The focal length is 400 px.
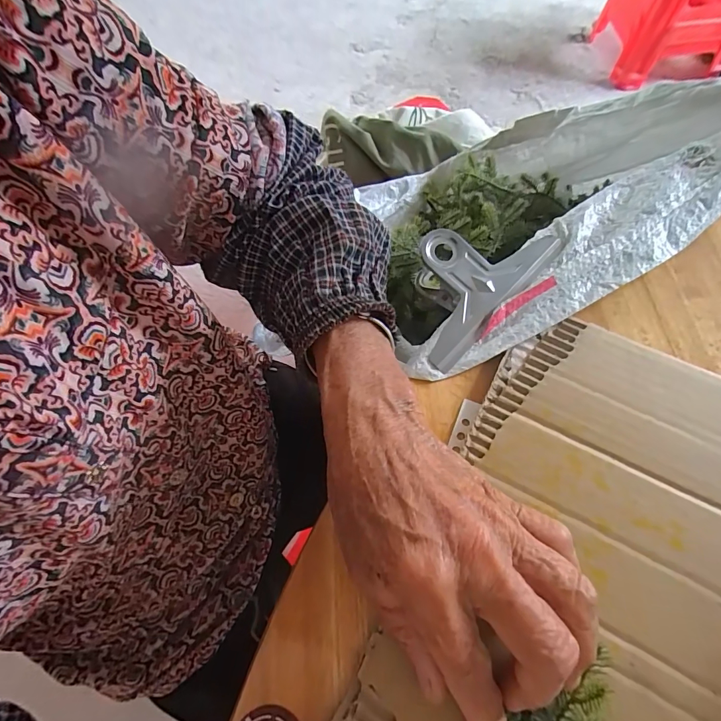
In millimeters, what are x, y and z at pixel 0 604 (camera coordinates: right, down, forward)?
(-187, 127, 208)

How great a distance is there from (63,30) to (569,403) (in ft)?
0.907

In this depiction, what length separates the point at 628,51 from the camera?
1.356m

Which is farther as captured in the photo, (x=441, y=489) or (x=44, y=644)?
(x=44, y=644)

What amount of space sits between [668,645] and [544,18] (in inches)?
90.46

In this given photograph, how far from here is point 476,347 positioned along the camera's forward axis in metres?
0.245

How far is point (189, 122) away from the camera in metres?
0.204

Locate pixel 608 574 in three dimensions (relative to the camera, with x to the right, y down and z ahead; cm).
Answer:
(11.7, 10.1, 18.6)

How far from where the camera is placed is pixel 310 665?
0.183 meters

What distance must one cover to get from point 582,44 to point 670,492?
6.350 ft

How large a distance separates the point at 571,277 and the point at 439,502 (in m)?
0.175

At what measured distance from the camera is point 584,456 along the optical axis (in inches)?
8.22

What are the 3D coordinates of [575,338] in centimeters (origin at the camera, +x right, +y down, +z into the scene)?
(12.9, -1.3, 23.8)

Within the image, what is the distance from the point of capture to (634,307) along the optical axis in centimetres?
25.2

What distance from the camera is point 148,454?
25.2 centimetres

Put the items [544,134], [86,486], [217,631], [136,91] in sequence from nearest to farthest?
[136,91] → [86,486] → [217,631] → [544,134]

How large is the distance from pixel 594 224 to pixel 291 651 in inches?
12.56

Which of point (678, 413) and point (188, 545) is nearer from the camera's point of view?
point (678, 413)

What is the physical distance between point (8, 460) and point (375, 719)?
18.5 cm

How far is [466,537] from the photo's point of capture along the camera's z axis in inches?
5.78

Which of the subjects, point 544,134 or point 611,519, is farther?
point 544,134

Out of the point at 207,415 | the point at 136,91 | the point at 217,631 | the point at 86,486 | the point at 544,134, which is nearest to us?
the point at 136,91

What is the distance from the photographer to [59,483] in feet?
0.608
